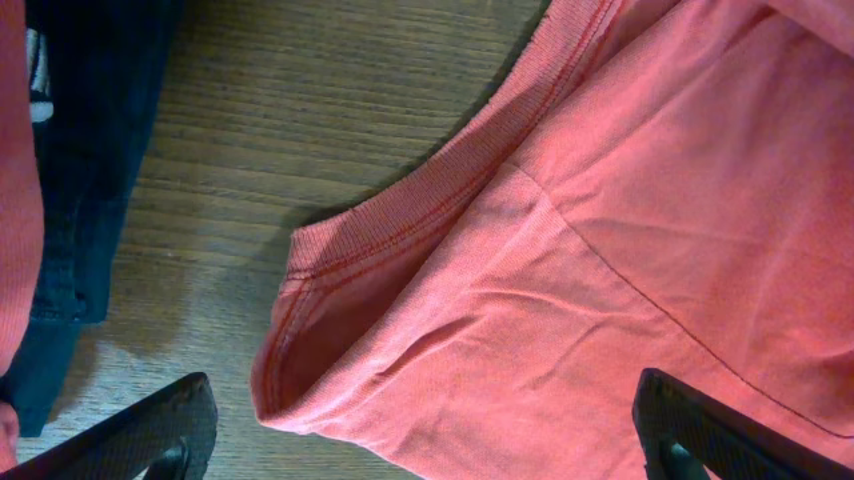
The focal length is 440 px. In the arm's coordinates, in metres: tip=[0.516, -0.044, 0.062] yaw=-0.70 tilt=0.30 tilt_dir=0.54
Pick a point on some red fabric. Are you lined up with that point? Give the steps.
Red fabric: pixel (22, 232)
Going straight down, the gripper lands at: (408, 307)
Offset right in the image ≈ -0.094 m
Offset up in the image ≈ 0.032 m
Image right, in the arm's axes = (cos(yaw), sin(yaw)) = (cos(-0.70), sin(-0.70)) = (0.765, -0.644)
Image up, in the arm's axes = (-sin(yaw), cos(yaw)) = (0.644, 0.765)
Move = offset right × image right + offset up × image up = -0.094 × (0.765, -0.644) + 0.032 × (0.644, 0.765) = (-0.051, 0.085) m
Goal = tip + move = (0.516, -0.044) + (-0.051, 0.085) = (0.465, 0.041) m
Length of the move = √((-0.051)² + 0.085²) = 0.099 m
Lined up (within 0.02 m)? 0.099 ≥ 0.02, so no
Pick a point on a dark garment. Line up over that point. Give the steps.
Dark garment: pixel (108, 35)
Going straight down, the gripper lands at: (408, 307)
Offset right in the image ≈ -0.080 m
Offset up in the image ≈ 0.082 m
Image right, in the arm's axes = (cos(yaw), sin(yaw)) = (cos(-0.70), sin(-0.70)) = (0.765, -0.644)
Image up, in the arm's axes = (-sin(yaw), cos(yaw)) = (0.644, 0.765)
Move = offset right × image right + offset up × image up = -0.080 × (0.765, -0.644) + 0.082 × (0.644, 0.765) = (-0.008, 0.114) m
Goal = tip + move = (0.516, -0.044) + (-0.008, 0.114) = (0.508, 0.070) m
Length of the move = √((-0.008)² + 0.114²) = 0.114 m
Lined up before moving (within 0.02 m)? 0.114 ≥ 0.02, so no
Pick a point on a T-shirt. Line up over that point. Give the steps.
T-shirt: pixel (611, 240)
Going straight down, the gripper lands at: (408, 307)
Offset right in the image ≈ 0.078 m
Offset up in the image ≈ 0.022 m
Image right, in the arm's axes = (cos(yaw), sin(yaw)) = (cos(-0.70), sin(-0.70)) = (0.765, -0.644)
Image up, in the arm's axes = (-sin(yaw), cos(yaw)) = (0.644, 0.765)
Move = offset right × image right + offset up × image up = 0.078 × (0.765, -0.644) + 0.022 × (0.644, 0.765) = (0.074, -0.033) m
Goal = tip + move = (0.516, -0.044) + (0.074, -0.033) = (0.590, -0.077) m
Length of the move = √(0.074² + (-0.033)²) = 0.081 m
Lined up before moving (within 0.02 m)? 0.081 ≥ 0.02, so no
